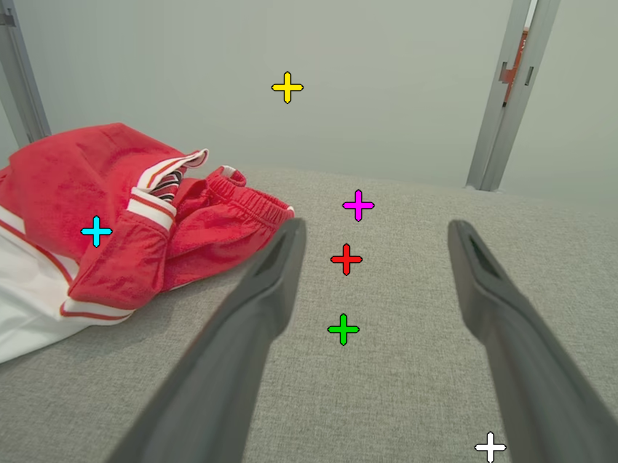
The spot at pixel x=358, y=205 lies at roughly 393 mm from the camera.
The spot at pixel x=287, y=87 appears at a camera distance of 719 mm.
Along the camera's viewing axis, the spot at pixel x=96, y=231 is 254 mm out.
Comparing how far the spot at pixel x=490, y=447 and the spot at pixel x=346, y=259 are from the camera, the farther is the spot at pixel x=346, y=259.
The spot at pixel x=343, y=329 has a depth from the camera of 252 mm.
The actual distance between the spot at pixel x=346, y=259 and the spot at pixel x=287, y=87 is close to 522 mm.
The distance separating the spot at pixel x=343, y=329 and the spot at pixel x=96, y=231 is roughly 176 mm.
